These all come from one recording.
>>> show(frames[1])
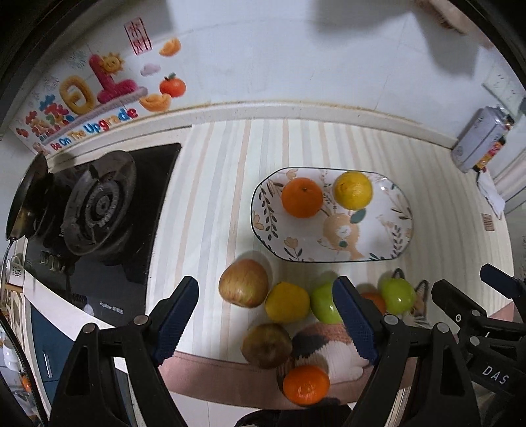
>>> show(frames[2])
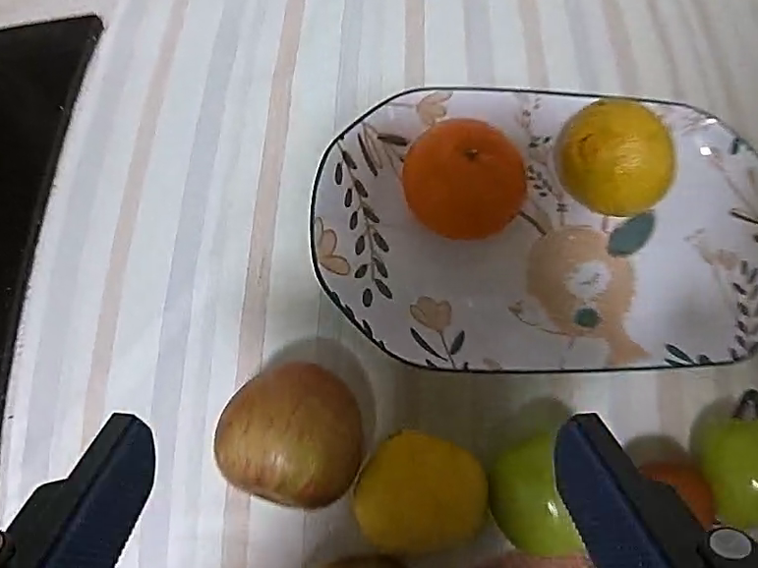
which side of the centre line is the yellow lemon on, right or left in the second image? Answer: right
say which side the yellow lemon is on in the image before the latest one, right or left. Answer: right
